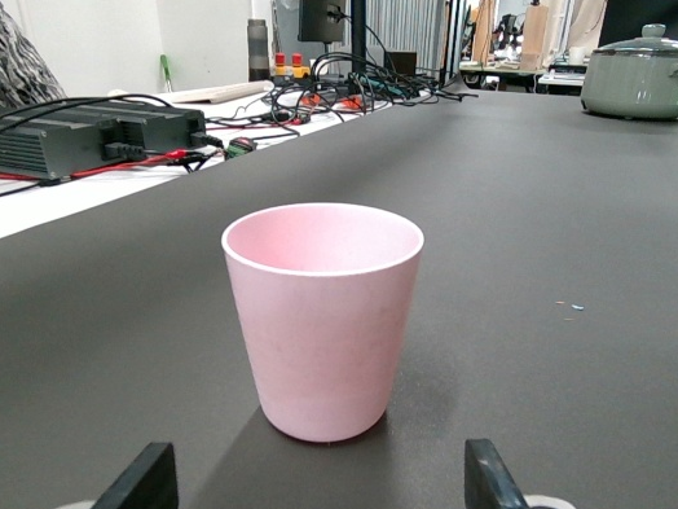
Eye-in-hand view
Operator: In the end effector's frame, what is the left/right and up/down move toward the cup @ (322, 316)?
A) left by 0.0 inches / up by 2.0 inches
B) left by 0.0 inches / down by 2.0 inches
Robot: A) left by 0.0 inches / up by 2.0 inches
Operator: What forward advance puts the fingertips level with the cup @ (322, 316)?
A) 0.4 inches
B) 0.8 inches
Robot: A) 0.4 inches
